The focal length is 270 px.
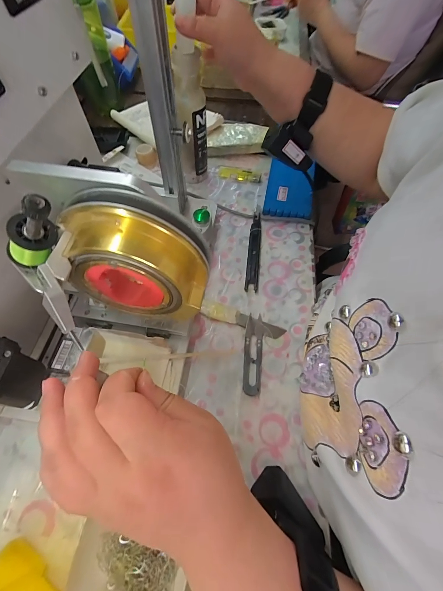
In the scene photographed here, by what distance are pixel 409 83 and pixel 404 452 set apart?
3.435 feet

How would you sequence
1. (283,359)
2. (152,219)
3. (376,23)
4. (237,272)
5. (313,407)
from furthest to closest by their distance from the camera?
(376,23)
(237,272)
(283,359)
(313,407)
(152,219)

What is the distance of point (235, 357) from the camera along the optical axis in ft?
1.09

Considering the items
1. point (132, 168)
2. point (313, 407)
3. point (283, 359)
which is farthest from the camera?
point (132, 168)

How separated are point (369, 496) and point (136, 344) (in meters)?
0.25

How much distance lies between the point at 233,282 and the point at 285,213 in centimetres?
16.1

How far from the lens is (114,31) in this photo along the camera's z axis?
0.54 m

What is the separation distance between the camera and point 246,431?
294 mm

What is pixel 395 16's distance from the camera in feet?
1.99

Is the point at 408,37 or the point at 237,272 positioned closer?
the point at 237,272

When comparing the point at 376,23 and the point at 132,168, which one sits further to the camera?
the point at 376,23

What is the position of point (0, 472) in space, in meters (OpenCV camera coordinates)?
(-0.222, 0.178, 0.271)

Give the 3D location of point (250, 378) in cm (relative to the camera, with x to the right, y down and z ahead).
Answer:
(3.5, 9.9, 32.1)

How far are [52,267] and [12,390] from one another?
0.12m

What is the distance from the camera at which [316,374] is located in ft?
0.96

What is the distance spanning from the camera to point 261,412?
1.004 feet

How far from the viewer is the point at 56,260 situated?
178mm

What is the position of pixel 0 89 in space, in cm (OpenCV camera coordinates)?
(-15.3, -14.3, 18.7)

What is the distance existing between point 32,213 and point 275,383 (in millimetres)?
285

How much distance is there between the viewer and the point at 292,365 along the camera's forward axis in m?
0.33

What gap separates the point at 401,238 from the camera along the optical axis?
215mm

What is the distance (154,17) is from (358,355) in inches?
13.06

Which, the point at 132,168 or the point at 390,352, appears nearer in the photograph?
the point at 390,352
